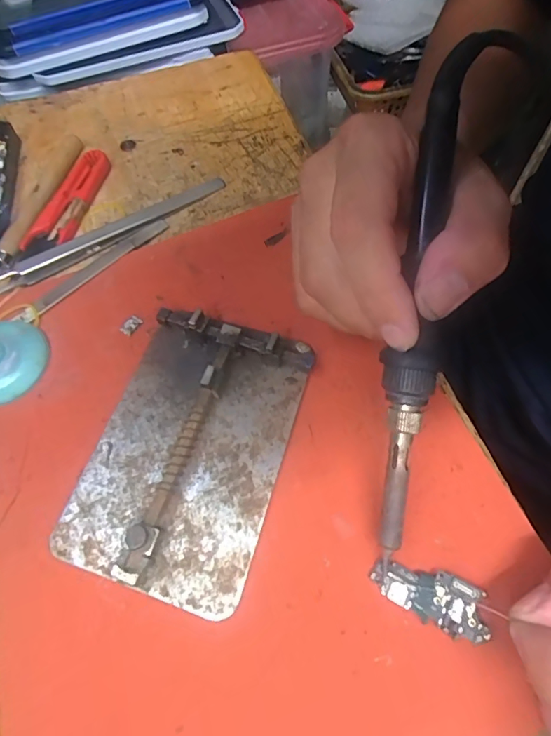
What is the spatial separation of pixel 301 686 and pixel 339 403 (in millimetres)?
103

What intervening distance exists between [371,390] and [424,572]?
74 mm

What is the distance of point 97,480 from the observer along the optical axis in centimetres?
20.1

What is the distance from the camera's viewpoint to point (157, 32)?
0.327 meters

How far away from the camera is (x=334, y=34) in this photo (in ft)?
1.262

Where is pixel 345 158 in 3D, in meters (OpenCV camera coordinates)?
(0.027, -0.080, 0.163)

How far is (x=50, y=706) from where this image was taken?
0.576ft

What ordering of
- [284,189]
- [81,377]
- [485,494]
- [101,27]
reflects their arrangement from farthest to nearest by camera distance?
[101,27]
[284,189]
[81,377]
[485,494]

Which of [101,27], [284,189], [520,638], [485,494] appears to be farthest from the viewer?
[101,27]

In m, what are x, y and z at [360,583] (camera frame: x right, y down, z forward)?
(0.032, 0.080, 0.184)

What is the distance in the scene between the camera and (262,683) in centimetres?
17.5

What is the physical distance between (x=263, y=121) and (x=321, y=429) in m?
0.224

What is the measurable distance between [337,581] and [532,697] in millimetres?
71

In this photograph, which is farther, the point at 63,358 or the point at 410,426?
the point at 63,358

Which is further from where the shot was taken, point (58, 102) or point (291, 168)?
point (58, 102)

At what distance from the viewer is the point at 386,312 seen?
155mm

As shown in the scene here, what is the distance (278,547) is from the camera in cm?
19.0

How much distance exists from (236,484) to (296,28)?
1.396ft

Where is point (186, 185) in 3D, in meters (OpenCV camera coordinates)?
(-0.058, -0.119, 0.281)

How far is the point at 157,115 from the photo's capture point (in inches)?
12.14

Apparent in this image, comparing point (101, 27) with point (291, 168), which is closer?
point (291, 168)

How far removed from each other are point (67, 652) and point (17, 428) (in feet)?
0.303

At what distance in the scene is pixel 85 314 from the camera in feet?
0.780
